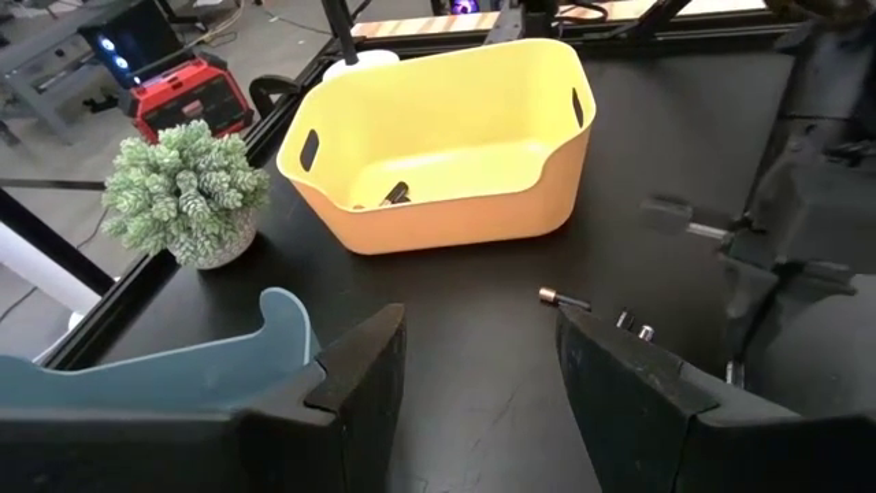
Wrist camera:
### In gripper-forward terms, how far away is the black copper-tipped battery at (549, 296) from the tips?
260 mm

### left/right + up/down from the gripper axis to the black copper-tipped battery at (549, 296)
84 mm right; 116 mm down

